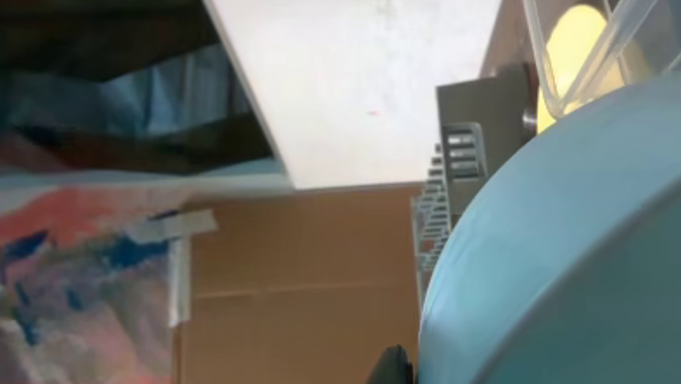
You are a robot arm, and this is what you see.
**Give me the range from the camera to the point at 63,360. (in m) Round it.**
1.2

**State how much farther from the camera the point at 104,313 is than the point at 388,115. (in m) Round it.**
0.3

**The point at 106,194 and the point at 470,113: which one is nearer to the camera?**
point at 470,113

**From the camera's point of view, is the point at 237,206 or the point at 332,83 farther away?**
point at 237,206

**For the log: distance between the point at 332,83 and the point at 63,360 in m? Round it.**
0.8

